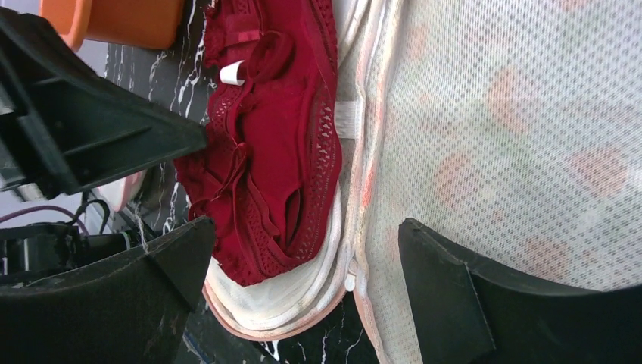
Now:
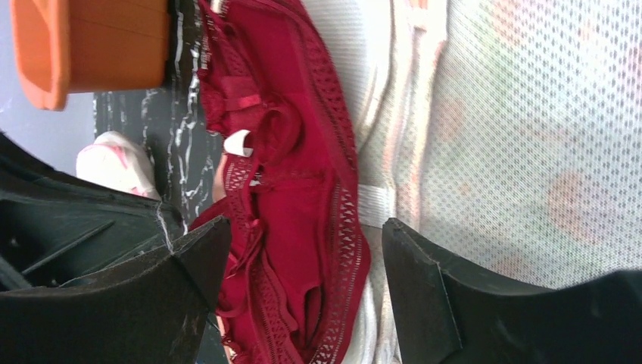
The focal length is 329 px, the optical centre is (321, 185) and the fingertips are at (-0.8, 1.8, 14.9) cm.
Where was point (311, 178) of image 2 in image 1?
[294, 86]
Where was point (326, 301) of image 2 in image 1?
[305, 202]
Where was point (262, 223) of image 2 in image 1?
[247, 147]
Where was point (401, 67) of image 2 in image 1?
out of view
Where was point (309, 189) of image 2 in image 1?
[292, 96]
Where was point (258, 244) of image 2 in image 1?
[243, 166]
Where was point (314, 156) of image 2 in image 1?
[298, 69]
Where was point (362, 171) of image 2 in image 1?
[339, 87]
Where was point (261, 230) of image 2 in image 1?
[246, 154]
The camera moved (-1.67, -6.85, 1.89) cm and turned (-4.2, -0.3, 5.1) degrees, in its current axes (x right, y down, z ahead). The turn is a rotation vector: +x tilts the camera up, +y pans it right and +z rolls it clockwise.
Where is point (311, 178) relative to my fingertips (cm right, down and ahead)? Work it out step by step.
In image 1: (294, 86)
Lens distortion: small
Without the rotation = (294, 86) rotated by (4.2, 0.3, -5.1) degrees = (285, 62)
Parallax in y = 62 - 178 = -116 px
Pixels from centre = 62 - 185 = -123 px
Depth = (focal length × move down - pixels from centre × move ahead) / parallax = (329 × (-6.85) - (-123) × 1.89) / (-116) = (-2253.65 - (-232.47)) / (-116) = -2021.18 / (-116) = 17.4 cm
Right of the camera = (x - centre x) × depth / focal length = (311 - 321) × 17.4 / 329 = -0.5 cm
Down from the camera = (y - centre y) × depth / focal length = (178 - 185) × 17.4 / 329 = -0.4 cm
Offset = (right, down, depth) - fingertips = (-0.5, -0.4, 17.4) - (-0.8, 1.8, 14.9) = (0.3, -2.2, 2.5) cm
Between the fingers? no
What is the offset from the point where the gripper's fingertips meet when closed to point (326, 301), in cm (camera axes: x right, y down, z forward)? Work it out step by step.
In image 1: (305, 202)
Lens distortion: small
Without the rotation = (305, 202) rotated by (4.2, 0.3, -5.1) degrees = (307, 179)
Parallax in y = 179 - 301 = -122 px
Pixels from centre = 179 - 185 = -6 px
Depth = (focal length × move down - pixels from centre × move ahead) / parallax = (329 × (-6.85) - (-6) × 1.89) / (-122) = (-2253.65 - (-11.34)) / (-122) = -2242.31 / (-122) = 18.4 cm
Right of the camera = (x - centre x) × depth / focal length = (326 - 321) × 18.4 / 329 = 0.3 cm
Down from the camera = (y - centre y) × depth / focal length = (301 - 185) × 18.4 / 329 = 6.5 cm
Offset = (right, down, depth) - fingertips = (0.3, 6.5, 18.4) - (-0.8, 1.8, 14.9) = (1.1, 4.7, 3.5) cm
Between the fingers? no
